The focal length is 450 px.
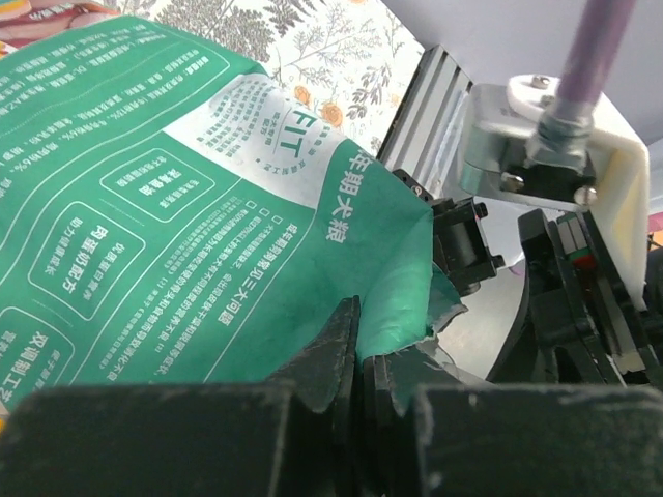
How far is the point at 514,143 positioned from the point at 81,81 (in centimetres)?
16.3

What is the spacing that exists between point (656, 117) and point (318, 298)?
2.117 ft

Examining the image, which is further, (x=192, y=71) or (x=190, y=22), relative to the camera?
(x=190, y=22)

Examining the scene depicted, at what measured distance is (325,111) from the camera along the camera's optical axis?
0.494m

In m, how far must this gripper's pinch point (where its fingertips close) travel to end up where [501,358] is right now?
0.097

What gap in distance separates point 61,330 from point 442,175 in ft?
1.679

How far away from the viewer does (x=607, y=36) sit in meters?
0.088

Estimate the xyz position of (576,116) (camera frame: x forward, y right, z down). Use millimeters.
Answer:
(102, 59, -32)

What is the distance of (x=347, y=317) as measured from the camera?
0.119 metres

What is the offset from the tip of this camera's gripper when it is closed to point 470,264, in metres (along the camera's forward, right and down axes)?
(0.226, 0.108, -0.006)

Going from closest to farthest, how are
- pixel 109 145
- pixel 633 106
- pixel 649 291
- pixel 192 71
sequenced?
pixel 649 291, pixel 109 145, pixel 192 71, pixel 633 106

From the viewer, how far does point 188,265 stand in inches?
5.80

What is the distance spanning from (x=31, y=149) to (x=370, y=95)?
0.426 metres

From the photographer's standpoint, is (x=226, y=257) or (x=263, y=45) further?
(x=263, y=45)

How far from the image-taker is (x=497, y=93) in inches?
4.90

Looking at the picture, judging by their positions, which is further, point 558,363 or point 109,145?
point 109,145

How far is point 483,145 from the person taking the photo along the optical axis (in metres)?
0.116

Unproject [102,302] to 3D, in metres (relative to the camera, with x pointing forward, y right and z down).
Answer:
(0.142, -0.069, 0.017)

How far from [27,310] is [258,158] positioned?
88mm

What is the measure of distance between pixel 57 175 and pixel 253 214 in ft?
0.215

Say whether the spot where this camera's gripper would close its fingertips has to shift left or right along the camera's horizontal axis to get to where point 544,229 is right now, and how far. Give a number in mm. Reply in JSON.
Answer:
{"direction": "right", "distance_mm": 69}

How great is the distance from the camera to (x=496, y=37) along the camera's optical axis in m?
0.569

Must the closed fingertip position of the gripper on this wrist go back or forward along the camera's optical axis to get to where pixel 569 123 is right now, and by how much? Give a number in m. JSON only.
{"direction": "back", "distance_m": 0.045}

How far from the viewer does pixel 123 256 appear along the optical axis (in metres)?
0.146

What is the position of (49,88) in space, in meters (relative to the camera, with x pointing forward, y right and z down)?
(0.177, -0.105, -0.060)

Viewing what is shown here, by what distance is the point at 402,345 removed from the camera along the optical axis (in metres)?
0.098

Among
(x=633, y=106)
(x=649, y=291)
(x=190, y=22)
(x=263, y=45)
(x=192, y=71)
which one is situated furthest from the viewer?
(x=633, y=106)
